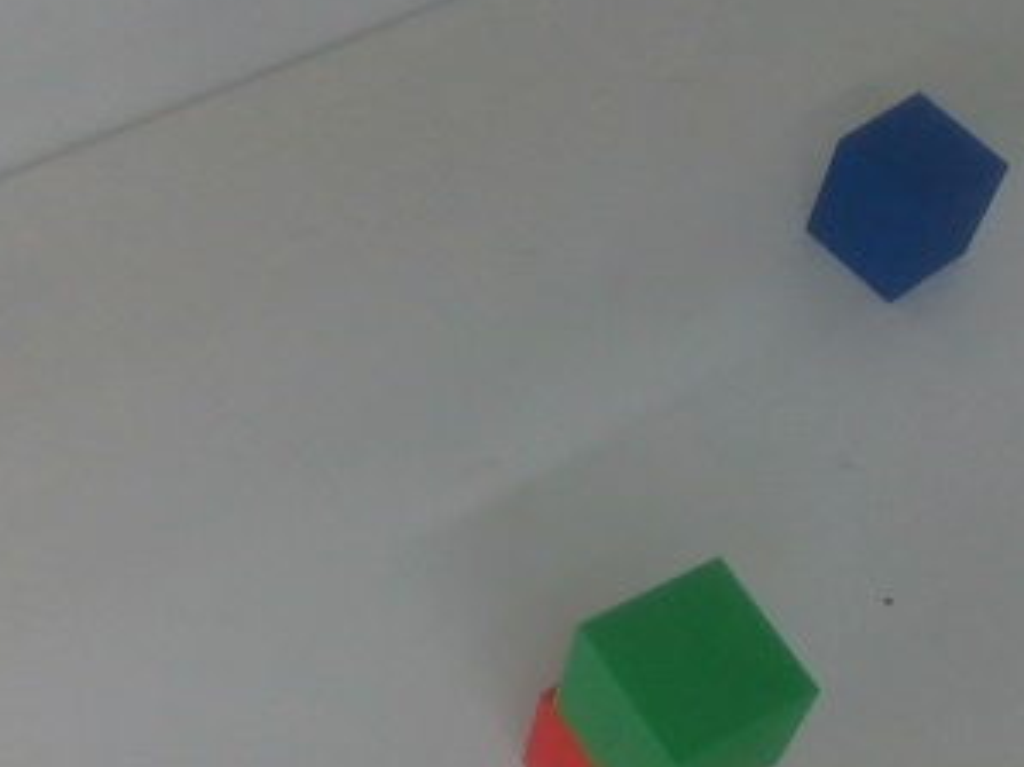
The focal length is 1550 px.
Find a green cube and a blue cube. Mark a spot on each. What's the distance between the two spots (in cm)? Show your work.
Green cube: pixel (685, 682), depth ≈ 42.9 cm
Blue cube: pixel (915, 177), depth ≈ 62.6 cm
Gap across the image ≈ 21.8 cm
Depth gap = 62.6 - 42.9 = 19.7 cm
Distance = sqrt(gap across the image^2 + depth gap^2) = sqrt(21.8^2 + 19.7^2) = 29.4 cm
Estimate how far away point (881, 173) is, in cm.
62.6
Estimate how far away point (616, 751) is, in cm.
44.7
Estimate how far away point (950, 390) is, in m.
0.631
